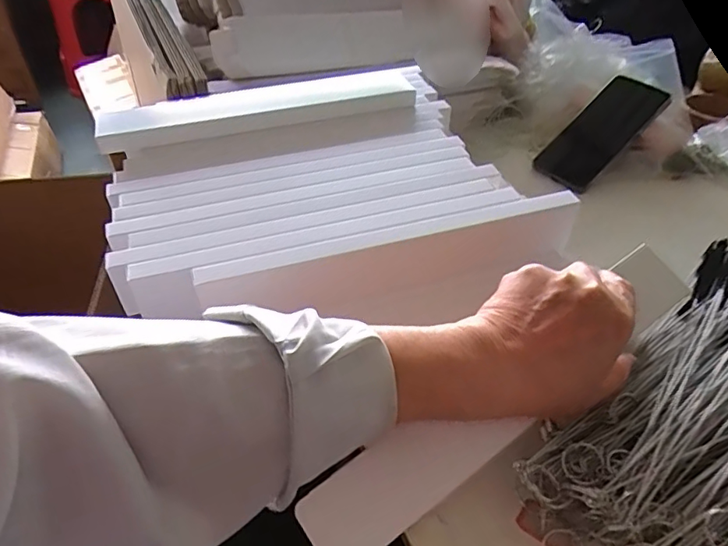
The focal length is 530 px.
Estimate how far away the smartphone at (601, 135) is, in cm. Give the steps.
Opposite edges: (648, 84), (554, 181)
Actual size across the view ≈ 16.4 cm
Size in the image = √((648 − 554)² + (181 − 84)²) = 135 px
Depth = focal length × actual size / size in the image = 530 × 16.4 / 135 = 64.4 cm
